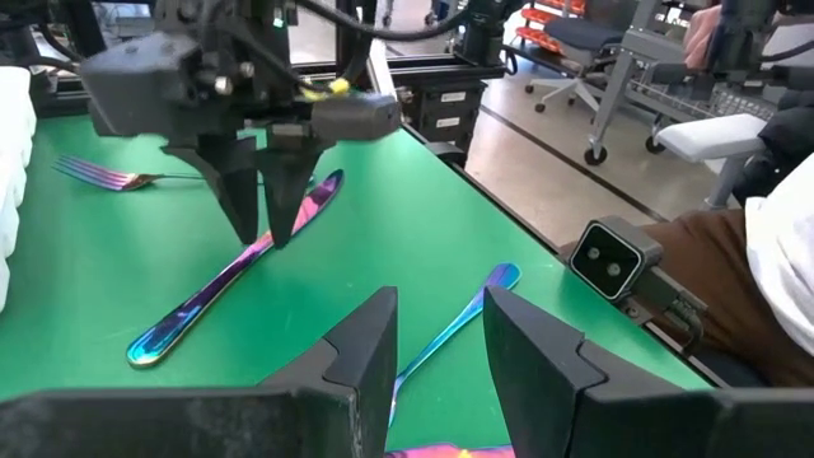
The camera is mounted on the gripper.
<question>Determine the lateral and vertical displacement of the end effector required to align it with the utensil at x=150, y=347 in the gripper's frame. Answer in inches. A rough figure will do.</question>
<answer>6 inches to the left; 3 inches down</answer>
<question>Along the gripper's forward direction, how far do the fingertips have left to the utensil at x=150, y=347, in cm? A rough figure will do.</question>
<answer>~9 centimeters</answer>
